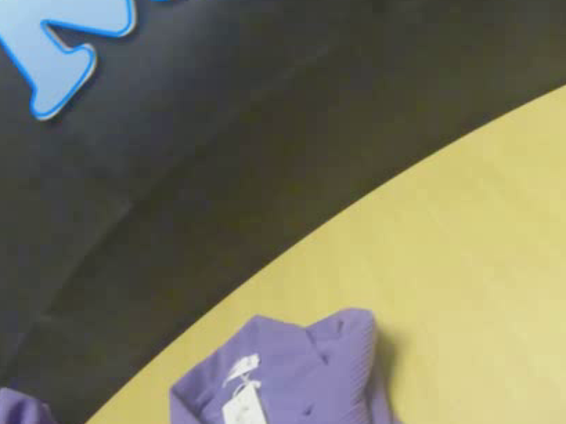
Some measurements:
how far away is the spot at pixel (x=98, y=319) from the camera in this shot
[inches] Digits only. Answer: 28.0
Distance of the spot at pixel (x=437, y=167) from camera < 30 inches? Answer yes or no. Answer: Yes
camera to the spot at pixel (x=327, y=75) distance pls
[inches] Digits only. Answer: 20.6
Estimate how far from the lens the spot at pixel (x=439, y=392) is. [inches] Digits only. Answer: 11.0
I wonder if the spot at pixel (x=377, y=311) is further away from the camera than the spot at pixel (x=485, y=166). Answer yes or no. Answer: No
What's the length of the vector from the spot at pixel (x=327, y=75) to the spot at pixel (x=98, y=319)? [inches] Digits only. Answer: 21.0
